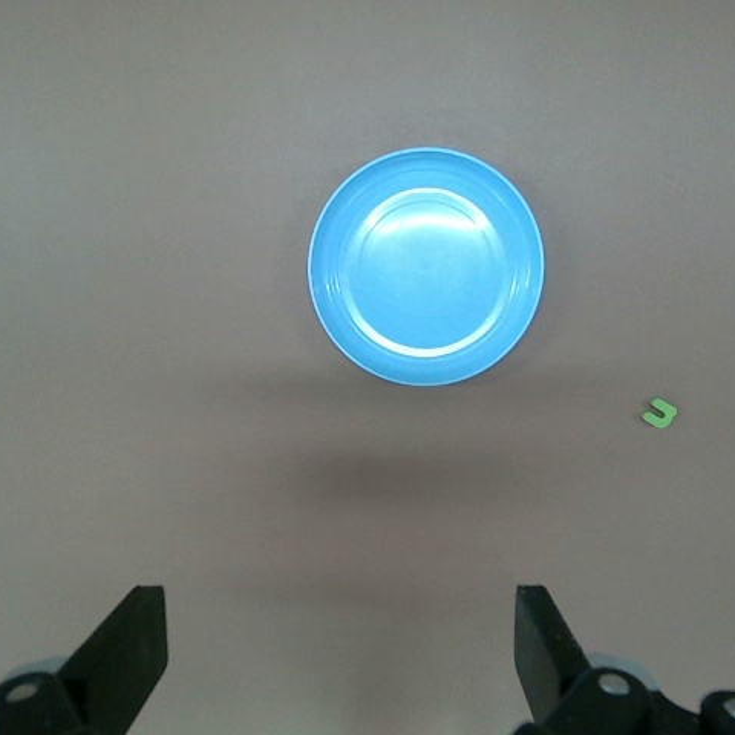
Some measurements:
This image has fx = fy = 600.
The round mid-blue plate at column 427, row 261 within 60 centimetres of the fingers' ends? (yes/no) yes
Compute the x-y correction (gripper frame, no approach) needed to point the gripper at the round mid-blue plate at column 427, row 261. right by 5.1 centimetres and up by 12.9 centimetres
